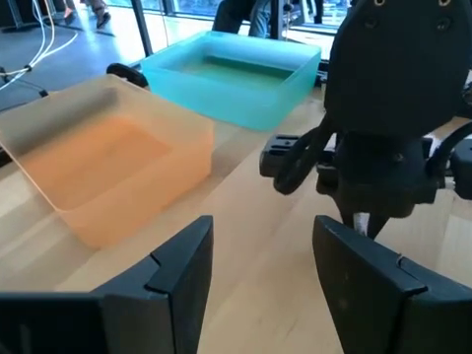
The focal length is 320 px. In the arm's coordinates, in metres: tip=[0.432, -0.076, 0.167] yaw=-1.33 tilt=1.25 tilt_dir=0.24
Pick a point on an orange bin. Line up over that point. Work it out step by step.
Orange bin: pixel (108, 147)
Spot straight below the gripper: below the image
Gap right in the image ~ -0.193 m
Gap up in the image ~ 0.323 m
Image right, in the arm's axes = (cos(yaw), sin(yaw)) = (cos(-1.33), sin(-1.33)) = (0.238, -0.971)
Image up, in the arm's axes = (-sin(yaw), cos(yaw)) = (0.971, 0.238)
Move = gap right * image right + gap up * image up = -0.193 * (0.238, -0.971) + 0.323 * (0.971, 0.238) = (0.268, 0.264) m
Target = tip + move = (0.432, -0.076) + (0.268, 0.264) = (0.700, 0.188) m
Length of the move = sqrt(0.268**2 + 0.264**2) = 0.376 m
Lined up before moving (within 0.02 m)? 0.376 >= 0.02, so no
